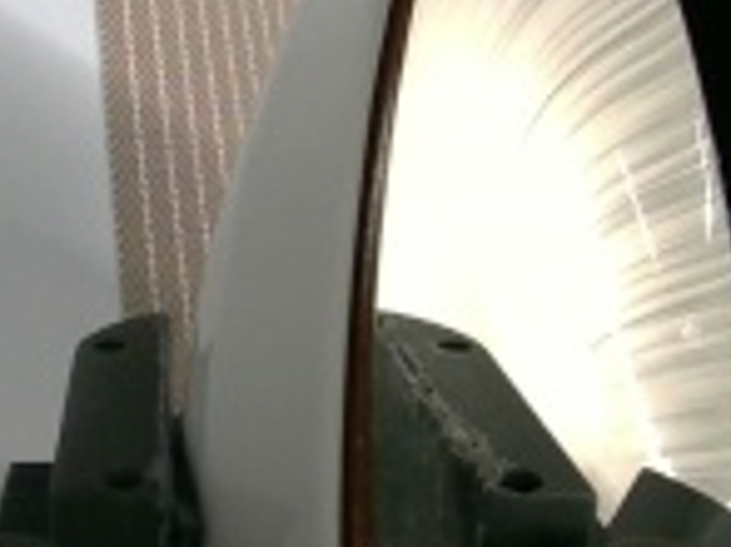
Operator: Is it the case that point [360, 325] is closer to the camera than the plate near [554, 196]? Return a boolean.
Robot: True
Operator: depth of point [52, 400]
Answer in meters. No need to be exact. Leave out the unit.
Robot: 0.22
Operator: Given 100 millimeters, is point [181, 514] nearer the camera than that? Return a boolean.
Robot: True
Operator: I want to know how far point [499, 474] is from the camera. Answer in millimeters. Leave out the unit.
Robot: 80
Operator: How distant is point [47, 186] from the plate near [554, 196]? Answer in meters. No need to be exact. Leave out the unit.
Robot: 0.11
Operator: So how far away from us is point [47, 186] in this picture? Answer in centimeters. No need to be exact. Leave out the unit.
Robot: 24
